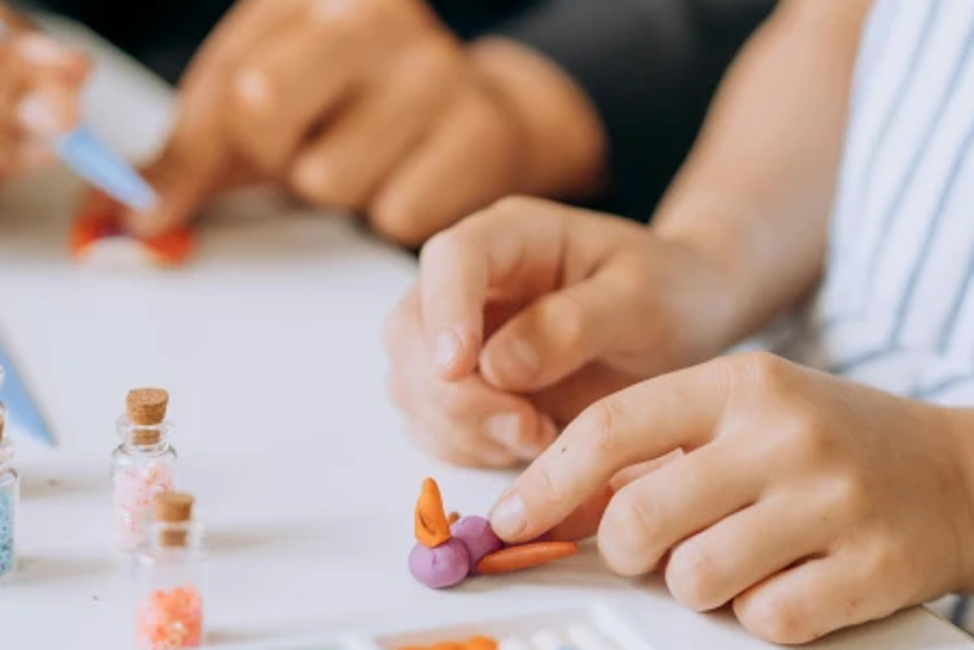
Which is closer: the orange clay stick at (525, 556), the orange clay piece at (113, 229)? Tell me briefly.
The orange clay stick.
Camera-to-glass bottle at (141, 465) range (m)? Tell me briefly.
Roughly 0.708 m from the viewpoint.
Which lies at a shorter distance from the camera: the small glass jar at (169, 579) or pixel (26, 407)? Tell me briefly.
Pretty sure it's the small glass jar at (169, 579).
